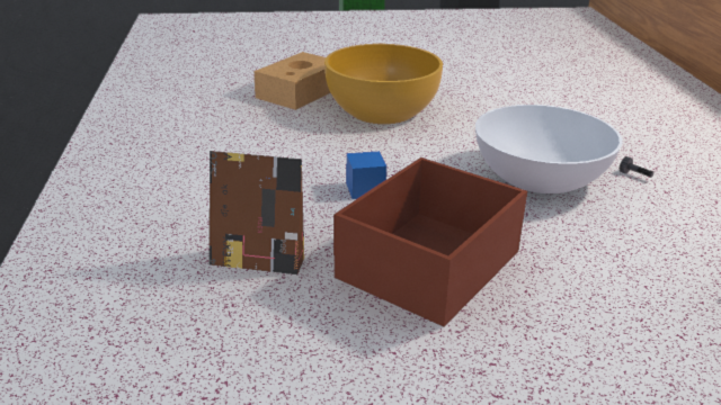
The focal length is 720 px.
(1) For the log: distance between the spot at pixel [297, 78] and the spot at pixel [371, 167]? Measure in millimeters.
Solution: 272 millimetres
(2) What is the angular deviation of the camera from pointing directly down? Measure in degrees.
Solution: 60 deg
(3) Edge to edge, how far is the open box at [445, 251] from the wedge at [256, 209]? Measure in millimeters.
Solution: 33 millimetres
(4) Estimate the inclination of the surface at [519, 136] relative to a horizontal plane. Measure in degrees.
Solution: 54 deg
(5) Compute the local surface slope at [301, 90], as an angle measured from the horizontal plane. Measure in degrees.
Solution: 90 deg
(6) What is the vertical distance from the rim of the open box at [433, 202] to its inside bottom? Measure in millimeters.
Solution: 62 millimetres
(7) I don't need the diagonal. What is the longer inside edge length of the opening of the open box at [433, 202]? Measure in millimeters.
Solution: 131 millimetres
